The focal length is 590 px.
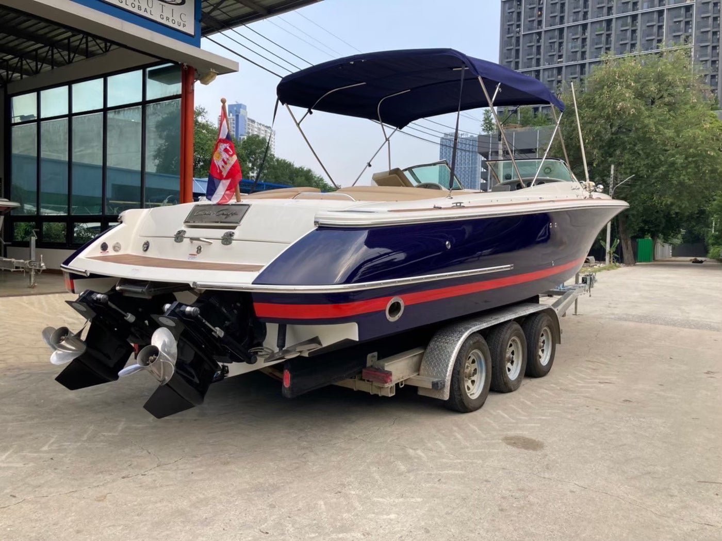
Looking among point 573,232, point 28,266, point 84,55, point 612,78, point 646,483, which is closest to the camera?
point 646,483

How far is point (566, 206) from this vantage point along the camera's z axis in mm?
5781

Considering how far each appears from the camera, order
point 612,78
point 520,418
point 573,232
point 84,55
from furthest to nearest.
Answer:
1. point 612,78
2. point 84,55
3. point 573,232
4. point 520,418

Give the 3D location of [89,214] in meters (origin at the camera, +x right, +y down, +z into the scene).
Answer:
(-5.85, -1.21, 12.74)

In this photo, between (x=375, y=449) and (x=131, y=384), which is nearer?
(x=375, y=449)

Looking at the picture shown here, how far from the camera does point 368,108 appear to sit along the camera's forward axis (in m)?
7.46

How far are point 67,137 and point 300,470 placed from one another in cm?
1257

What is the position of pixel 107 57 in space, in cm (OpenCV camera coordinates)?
(-533, -447, 1245)

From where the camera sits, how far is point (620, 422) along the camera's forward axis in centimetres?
441

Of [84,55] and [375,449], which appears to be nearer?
[375,449]

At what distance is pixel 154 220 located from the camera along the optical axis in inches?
184

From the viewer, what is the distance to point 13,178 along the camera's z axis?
14.7 m

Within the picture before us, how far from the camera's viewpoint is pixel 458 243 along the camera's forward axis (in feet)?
13.8

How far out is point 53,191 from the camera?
1369cm

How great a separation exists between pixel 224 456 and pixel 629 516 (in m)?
2.25

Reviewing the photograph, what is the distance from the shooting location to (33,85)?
14211 mm

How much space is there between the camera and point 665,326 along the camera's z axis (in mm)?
9031

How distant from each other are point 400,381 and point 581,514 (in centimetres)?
159

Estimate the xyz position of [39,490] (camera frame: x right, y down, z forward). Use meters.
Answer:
(-1.68, 1.15, 3.09)

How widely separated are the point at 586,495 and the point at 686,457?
3.50 ft

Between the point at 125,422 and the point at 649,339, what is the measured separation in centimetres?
668

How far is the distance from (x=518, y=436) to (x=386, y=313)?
1315mm
